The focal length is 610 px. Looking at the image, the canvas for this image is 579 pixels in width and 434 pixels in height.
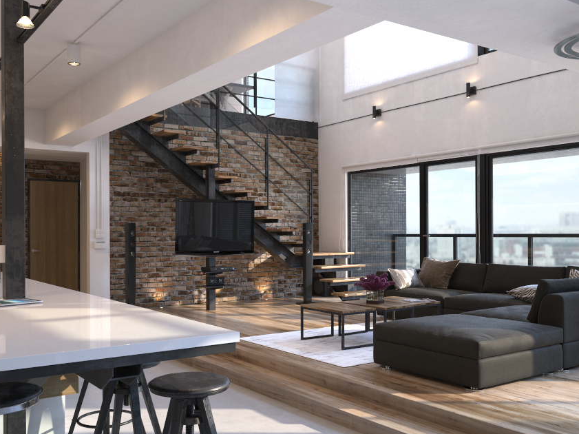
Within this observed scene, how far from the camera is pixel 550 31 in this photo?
3071 millimetres

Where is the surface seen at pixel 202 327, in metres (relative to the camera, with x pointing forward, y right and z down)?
(2.28, -0.33, 0.42)

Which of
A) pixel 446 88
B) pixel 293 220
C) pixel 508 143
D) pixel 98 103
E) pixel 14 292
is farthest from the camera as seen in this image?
pixel 293 220

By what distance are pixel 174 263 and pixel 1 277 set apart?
160 inches

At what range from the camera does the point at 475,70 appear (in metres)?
7.93

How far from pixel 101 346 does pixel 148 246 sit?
22.7 feet

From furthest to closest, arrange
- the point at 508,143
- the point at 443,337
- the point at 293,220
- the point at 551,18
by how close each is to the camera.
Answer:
the point at 293,220, the point at 508,143, the point at 443,337, the point at 551,18

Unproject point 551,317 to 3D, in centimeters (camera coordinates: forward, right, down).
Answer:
(466, 199, 77)

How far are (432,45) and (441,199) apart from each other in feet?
6.98

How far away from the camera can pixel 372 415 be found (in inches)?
151

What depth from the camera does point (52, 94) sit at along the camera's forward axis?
7025 mm

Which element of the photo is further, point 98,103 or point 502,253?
point 502,253

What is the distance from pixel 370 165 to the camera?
9.48 meters

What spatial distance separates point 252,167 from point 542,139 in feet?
12.3

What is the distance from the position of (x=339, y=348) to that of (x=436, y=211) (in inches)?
143

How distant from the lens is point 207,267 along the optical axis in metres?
8.10

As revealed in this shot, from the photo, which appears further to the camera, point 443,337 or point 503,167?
point 503,167

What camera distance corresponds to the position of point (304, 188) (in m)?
9.10

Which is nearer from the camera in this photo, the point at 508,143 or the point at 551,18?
the point at 551,18

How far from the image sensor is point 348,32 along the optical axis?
3.57 metres

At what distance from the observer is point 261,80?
394 inches

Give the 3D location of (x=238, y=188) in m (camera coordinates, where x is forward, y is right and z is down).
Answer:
(9.58, -0.80, -0.45)

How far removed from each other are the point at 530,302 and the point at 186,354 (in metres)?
4.94
